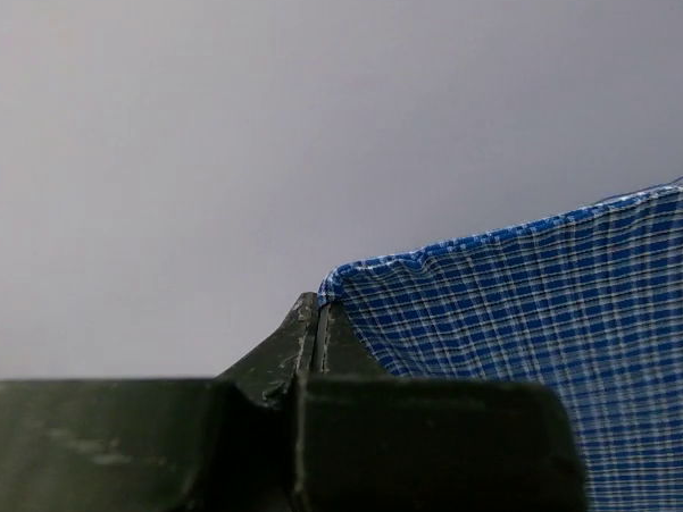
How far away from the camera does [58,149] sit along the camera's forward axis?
1.055 ft

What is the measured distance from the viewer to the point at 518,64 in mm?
285

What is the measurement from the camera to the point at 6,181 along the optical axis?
331mm

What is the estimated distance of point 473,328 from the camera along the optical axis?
162mm

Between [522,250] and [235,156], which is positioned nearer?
[522,250]

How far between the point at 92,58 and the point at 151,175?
0.278 ft

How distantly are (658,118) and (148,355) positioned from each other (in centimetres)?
41.7

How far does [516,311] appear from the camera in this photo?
0.159 m

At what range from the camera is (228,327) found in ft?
1.179

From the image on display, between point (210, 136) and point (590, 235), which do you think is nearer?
point (590, 235)

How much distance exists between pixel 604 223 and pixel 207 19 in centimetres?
26.7

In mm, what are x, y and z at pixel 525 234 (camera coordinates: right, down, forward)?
(60, -7, 145)

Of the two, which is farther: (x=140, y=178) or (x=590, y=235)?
(x=140, y=178)

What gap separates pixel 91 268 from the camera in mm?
351

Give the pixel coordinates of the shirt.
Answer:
(567, 346)

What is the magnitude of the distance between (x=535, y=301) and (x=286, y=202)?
0.207 metres

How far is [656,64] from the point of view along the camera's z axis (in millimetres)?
280

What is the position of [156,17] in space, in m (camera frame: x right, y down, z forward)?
(-0.121, -0.156, 0.290)
